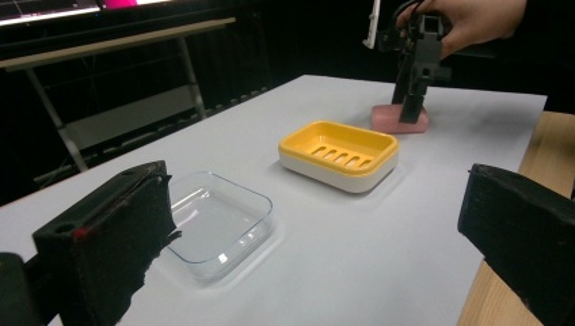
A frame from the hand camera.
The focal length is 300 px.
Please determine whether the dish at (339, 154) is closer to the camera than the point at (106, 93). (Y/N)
Y
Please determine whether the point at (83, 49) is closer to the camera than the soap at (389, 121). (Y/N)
N
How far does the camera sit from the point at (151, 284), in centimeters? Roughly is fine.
roughly 25 cm
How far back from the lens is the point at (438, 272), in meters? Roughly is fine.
roughly 0.23 m
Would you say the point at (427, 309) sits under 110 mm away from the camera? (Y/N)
N
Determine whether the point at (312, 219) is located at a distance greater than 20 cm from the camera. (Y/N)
Y
